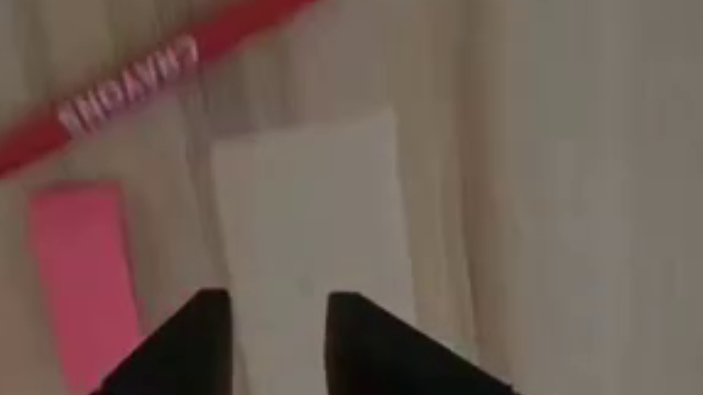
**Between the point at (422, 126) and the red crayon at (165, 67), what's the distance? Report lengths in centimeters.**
5.8 centimeters

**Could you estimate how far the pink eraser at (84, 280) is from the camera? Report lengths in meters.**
0.173 meters

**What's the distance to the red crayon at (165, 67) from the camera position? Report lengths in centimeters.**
15.8 centimeters

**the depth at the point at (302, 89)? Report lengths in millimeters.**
171 millimeters

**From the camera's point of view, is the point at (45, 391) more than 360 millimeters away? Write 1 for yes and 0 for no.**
0

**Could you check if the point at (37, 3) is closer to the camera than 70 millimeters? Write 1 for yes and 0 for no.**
0

